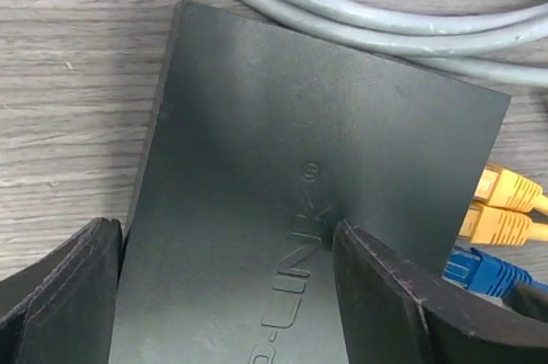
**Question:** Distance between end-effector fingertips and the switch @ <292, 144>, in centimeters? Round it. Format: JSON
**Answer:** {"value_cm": 3}

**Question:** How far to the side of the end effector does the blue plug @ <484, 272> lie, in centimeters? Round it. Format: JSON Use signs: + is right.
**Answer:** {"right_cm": 9}

